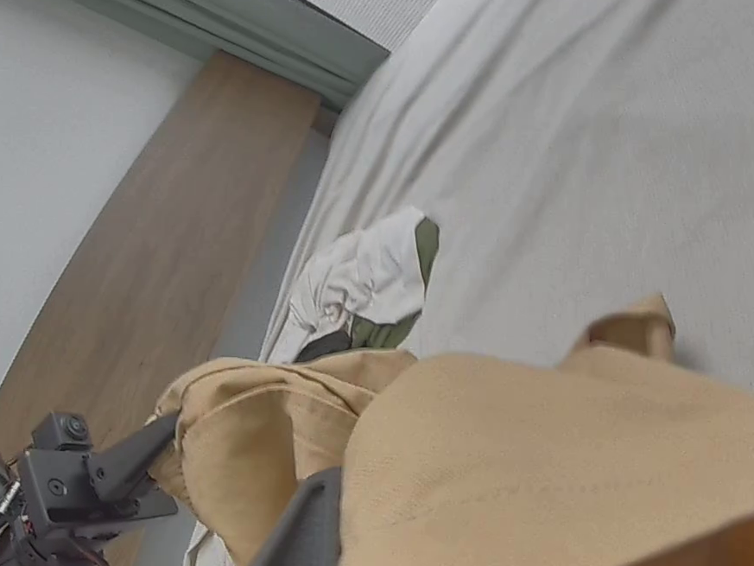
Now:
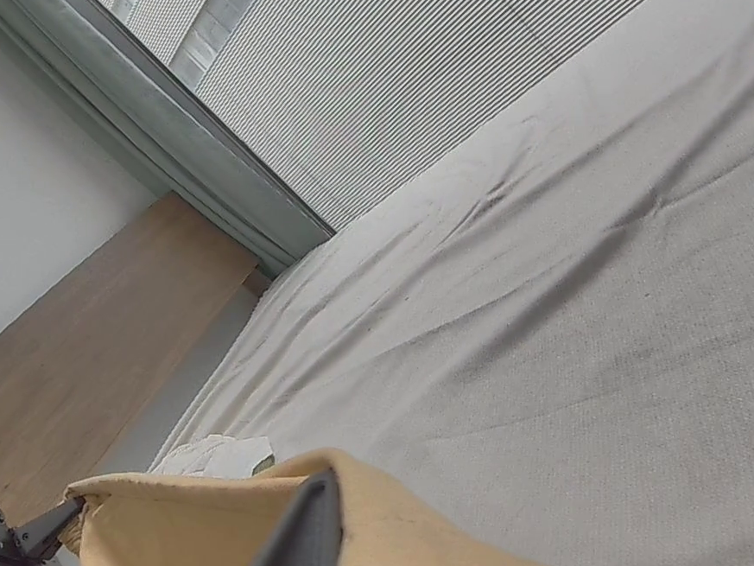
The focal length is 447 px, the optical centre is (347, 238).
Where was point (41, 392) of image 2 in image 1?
[149, 266]
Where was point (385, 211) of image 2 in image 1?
[449, 1]
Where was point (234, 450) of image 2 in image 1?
[381, 231]
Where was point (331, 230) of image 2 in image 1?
[386, 48]
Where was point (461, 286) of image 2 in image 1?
[581, 1]
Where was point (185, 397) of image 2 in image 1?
[285, 240]
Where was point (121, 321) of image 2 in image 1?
[206, 180]
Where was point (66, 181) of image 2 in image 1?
[109, 68]
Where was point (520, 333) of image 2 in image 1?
[668, 1]
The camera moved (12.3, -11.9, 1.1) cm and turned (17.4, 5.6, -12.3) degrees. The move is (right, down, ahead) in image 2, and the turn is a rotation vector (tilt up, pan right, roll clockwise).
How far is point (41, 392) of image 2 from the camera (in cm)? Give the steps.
In image 1: (149, 266)
Lens distortion: too large to triangulate
Estimated depth ≈ 90.2 cm
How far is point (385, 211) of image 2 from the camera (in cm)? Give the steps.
In image 1: (449, 1)
Lens distortion: too large to triangulate
Estimated depth ≈ 107.1 cm
